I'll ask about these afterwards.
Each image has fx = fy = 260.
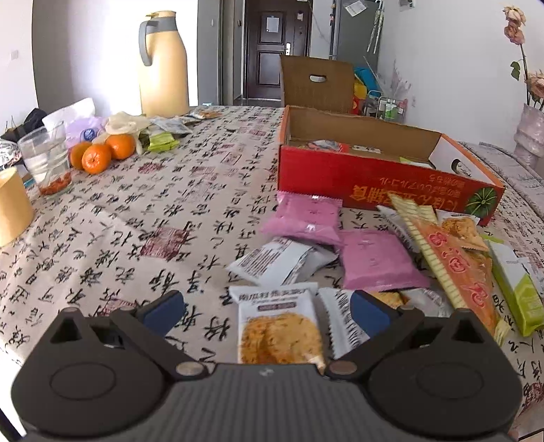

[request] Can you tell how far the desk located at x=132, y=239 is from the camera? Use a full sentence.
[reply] From where the picture was taken, the desk located at x=132, y=239 is about 24.1 cm away.
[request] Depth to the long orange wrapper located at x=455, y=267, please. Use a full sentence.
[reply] Looking through the camera, the long orange wrapper located at x=455, y=267 is about 17.9 cm away.
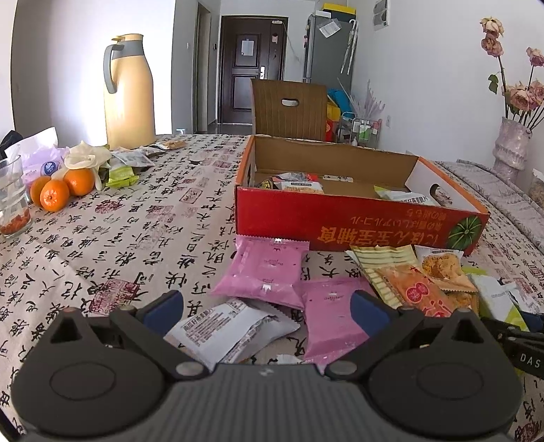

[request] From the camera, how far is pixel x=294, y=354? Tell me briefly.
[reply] Along the camera's viewing axis, pixel x=294, y=354 is 17.4 cm out.
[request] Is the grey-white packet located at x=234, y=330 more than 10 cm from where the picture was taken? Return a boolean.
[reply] true
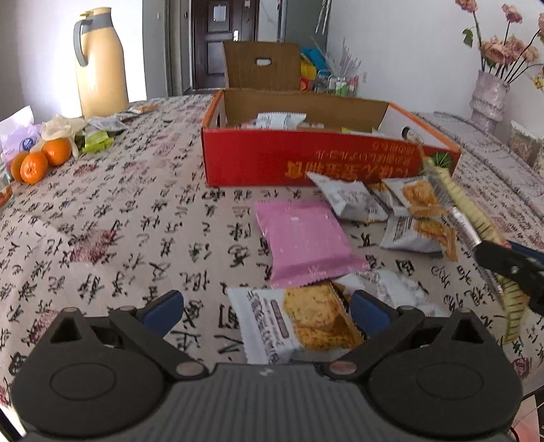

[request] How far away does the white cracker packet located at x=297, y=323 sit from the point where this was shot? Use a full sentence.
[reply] From where the picture was taken, the white cracker packet located at x=297, y=323 is about 13.1 cm away.
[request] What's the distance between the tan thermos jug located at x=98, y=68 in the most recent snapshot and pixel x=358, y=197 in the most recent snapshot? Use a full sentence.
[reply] A string stretched from the tan thermos jug located at x=98, y=68 in the most recent snapshot to pixel x=358, y=197 in the most recent snapshot would measure 64.8 cm.
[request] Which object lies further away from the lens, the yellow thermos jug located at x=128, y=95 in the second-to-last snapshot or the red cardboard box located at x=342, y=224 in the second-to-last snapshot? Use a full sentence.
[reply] Given the yellow thermos jug located at x=128, y=95 in the second-to-last snapshot and the red cardboard box located at x=342, y=224 in the second-to-last snapshot, the farther one from the lens is the yellow thermos jug.
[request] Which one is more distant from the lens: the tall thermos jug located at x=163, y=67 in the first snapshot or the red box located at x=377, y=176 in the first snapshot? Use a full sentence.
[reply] For the tall thermos jug located at x=163, y=67 in the first snapshot versus the red box located at x=377, y=176 in the first snapshot, the deeper object is the tall thermos jug.
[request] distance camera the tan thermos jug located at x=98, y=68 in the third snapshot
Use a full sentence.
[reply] The tan thermos jug located at x=98, y=68 in the third snapshot sits 45.3 cm from the camera.
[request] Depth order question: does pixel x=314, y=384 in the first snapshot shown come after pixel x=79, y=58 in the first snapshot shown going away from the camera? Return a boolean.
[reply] false
